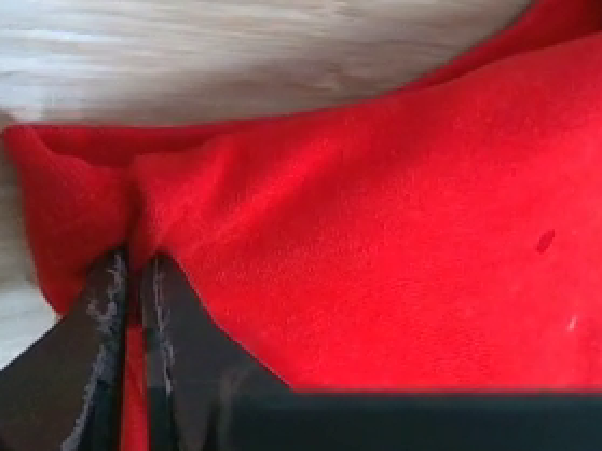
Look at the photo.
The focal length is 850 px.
How far off is pixel (158, 154) from whoever took this picture? A rough figure will do.
0.15 metres

How far off is pixel (411, 104) from whoever took this picture? A rough figure will do.
0.19 metres

How far off is pixel (370, 348) from whoever took this picture? A rough figure will do.
0.21 metres

How far off is pixel (359, 212) from whoever took this picture? A rough figure will do.
0.19 metres

